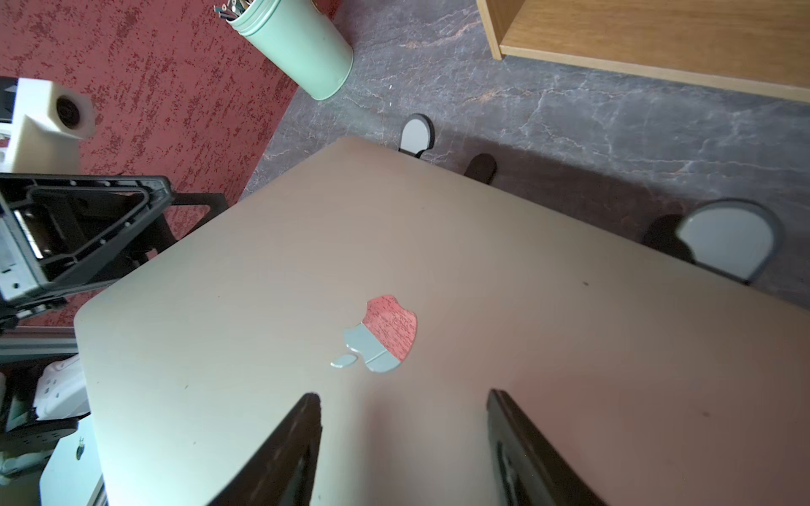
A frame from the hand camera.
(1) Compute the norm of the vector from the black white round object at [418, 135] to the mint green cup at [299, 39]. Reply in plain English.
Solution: The black white round object at [418, 135] and the mint green cup at [299, 39] sit about 32.9cm from each other.
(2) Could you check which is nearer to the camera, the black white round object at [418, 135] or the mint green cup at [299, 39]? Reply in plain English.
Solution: Depth-wise, of the black white round object at [418, 135] and the mint green cup at [299, 39], the nearer is the black white round object.
